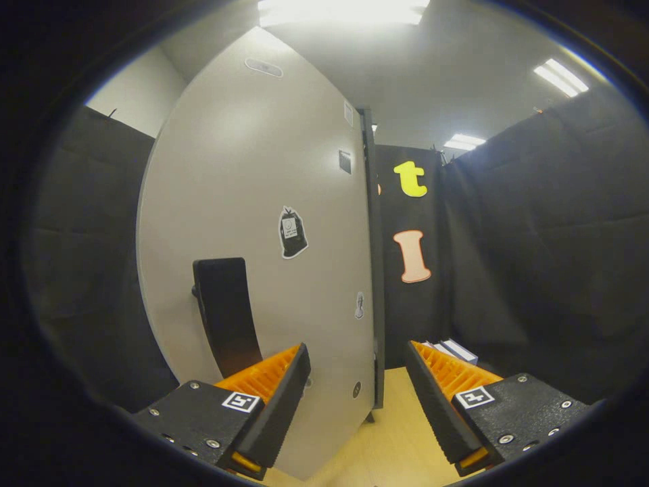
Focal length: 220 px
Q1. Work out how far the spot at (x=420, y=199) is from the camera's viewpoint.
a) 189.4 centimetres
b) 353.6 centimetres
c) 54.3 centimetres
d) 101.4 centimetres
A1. d

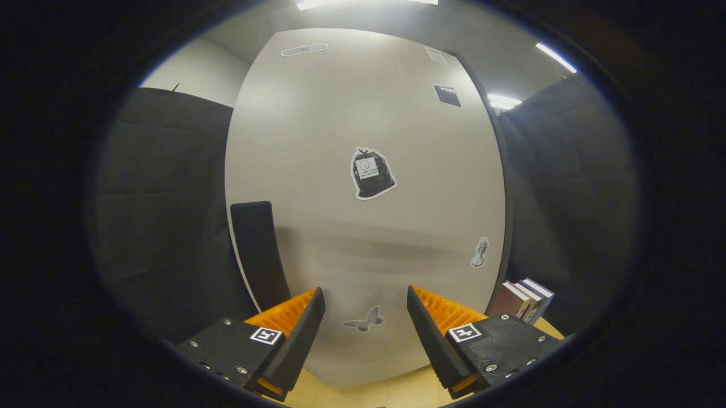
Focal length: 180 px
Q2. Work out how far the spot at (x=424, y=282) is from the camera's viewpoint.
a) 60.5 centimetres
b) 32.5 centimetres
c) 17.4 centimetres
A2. c

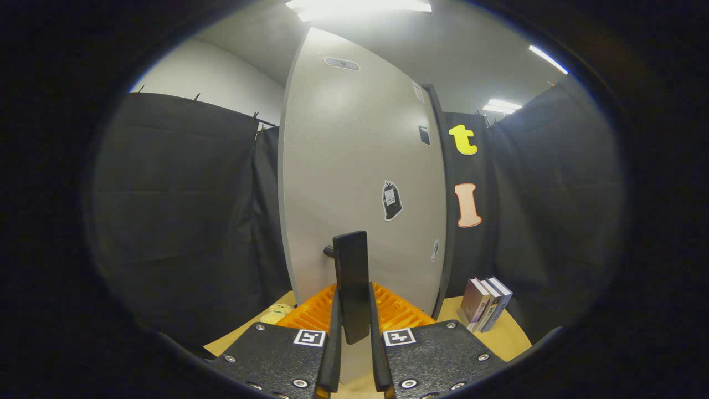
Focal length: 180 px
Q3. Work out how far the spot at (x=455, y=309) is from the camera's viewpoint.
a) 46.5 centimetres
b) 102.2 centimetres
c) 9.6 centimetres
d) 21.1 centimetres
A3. a

